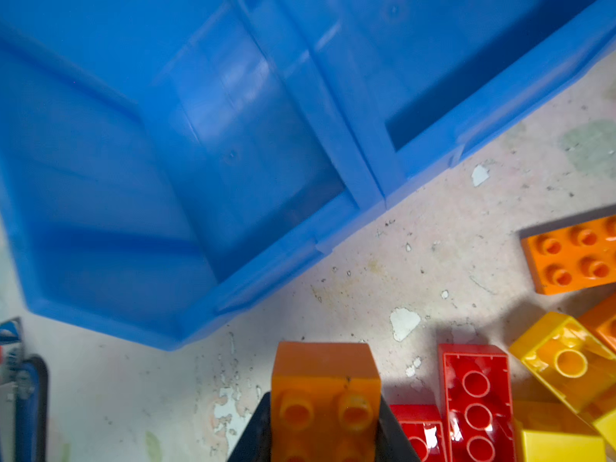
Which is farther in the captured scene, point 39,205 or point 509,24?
point 509,24

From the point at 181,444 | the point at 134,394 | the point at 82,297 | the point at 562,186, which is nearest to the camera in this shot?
the point at 82,297

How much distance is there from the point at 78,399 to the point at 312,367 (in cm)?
31.5

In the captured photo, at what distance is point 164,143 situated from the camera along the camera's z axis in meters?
0.243

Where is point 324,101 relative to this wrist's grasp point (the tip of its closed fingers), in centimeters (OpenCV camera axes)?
(0.1, -9.8, 0.0)

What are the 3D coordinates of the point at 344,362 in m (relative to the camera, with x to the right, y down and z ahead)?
(0.012, 0.038, 0.077)

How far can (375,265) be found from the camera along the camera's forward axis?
0.173 m

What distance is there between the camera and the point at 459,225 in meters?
0.157

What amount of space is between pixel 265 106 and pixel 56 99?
13.2 cm

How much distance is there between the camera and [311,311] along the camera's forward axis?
0.185m

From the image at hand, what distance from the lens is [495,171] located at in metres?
0.154

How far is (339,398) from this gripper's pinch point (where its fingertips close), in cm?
2.5

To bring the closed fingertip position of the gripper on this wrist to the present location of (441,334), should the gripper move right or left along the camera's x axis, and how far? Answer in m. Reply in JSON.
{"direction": "right", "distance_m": 0.079}

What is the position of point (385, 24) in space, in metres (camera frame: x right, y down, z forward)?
(0.053, -0.130, 0.181)

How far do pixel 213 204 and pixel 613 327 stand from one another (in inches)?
10.07

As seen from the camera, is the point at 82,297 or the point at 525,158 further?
the point at 525,158

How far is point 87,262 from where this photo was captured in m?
0.133

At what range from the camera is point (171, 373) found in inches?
8.73

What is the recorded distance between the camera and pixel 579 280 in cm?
12.8

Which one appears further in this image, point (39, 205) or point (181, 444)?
point (181, 444)

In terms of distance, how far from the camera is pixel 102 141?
19.3 centimetres

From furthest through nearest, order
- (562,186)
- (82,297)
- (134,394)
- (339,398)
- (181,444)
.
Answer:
(134,394)
(181,444)
(562,186)
(82,297)
(339,398)

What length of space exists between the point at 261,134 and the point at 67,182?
12.1cm

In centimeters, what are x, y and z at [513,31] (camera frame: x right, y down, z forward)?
(12.3, -11.1, 15.5)

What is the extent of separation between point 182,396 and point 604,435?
0.267 m

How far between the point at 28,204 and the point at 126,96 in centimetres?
16.3

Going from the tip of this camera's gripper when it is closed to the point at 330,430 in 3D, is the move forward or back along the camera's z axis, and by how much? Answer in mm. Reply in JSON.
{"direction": "back", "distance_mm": 20}
